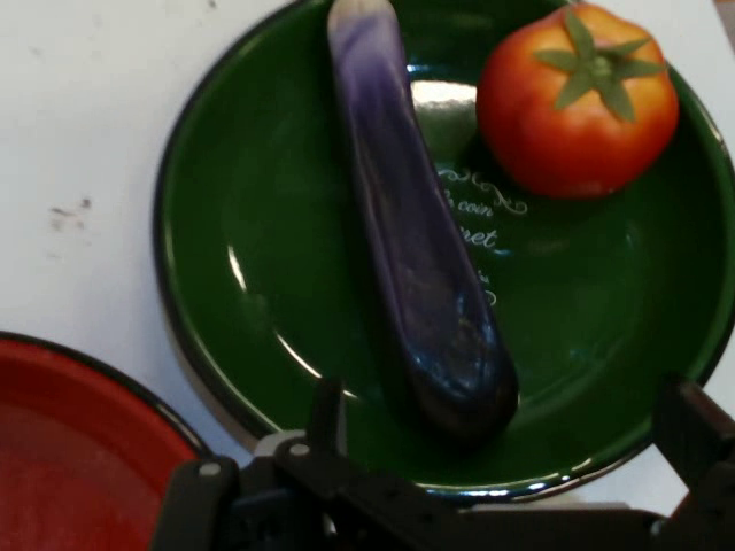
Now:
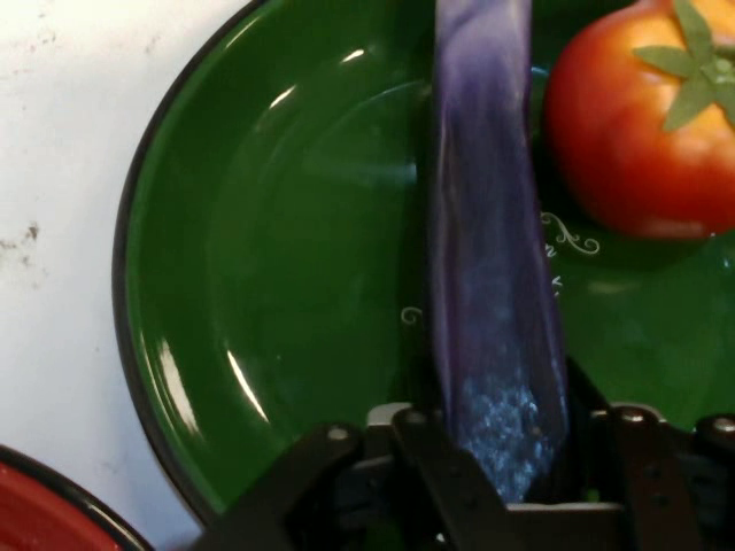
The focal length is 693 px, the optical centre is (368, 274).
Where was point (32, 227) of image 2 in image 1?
[86, 200]
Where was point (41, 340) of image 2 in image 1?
[95, 284]
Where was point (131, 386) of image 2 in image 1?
[167, 307]
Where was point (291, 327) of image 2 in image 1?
[286, 271]
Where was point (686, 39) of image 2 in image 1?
[574, 44]
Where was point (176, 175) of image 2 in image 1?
[197, 154]
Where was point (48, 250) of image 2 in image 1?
[99, 218]
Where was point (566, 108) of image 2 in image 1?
[491, 98]
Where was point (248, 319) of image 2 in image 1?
[253, 265]
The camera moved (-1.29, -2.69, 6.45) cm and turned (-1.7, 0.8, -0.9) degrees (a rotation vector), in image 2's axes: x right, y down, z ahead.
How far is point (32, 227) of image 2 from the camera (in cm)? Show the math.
In image 1: (86, 200)
Lens distortion: small
Corrected for the turn = (86, 200) rotated by (1.7, -0.8, 0.9) degrees = (75, 174)
Shift in y = 174 − 227 = -53 px
Pixels from centre = 174 − 274 = -100 px
Depth = (focal length × move down − pixels from centre × move ahead) ÷ shift = (693 × (-2.69) − (-100) × 6.45) ÷ (-53) = (-1864.17 − (-645)) ÷ (-53) = -1219.17 ÷ (-53) = 23.0 cm
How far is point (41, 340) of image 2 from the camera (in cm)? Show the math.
In image 1: (95, 284)
Lens distortion: small
Corrected for the turn = (95, 284) rotated by (1.7, -0.8, 0.9) degrees = (84, 259)
Shift in y = 259 − 340 = -81 px
Pixels from centre = 259 − 274 = -15 px
Depth = (focal length × move down − pixels from centre × move ahead) ÷ shift = (693 × (-2.69) − (-15) × 6.45) ÷ (-81) = (-1864.17 − (-96.75)) ÷ (-81) = -1767.42 ÷ (-81) = 21.8 cm
